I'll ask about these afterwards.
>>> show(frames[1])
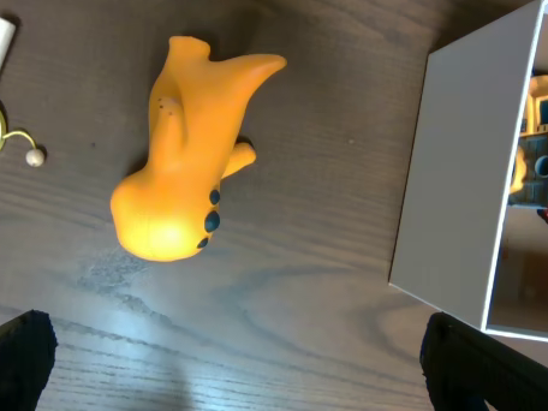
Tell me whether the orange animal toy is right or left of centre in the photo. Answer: left
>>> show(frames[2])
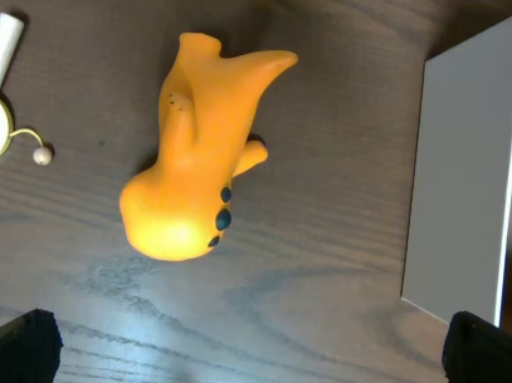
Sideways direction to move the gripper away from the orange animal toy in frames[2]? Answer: right
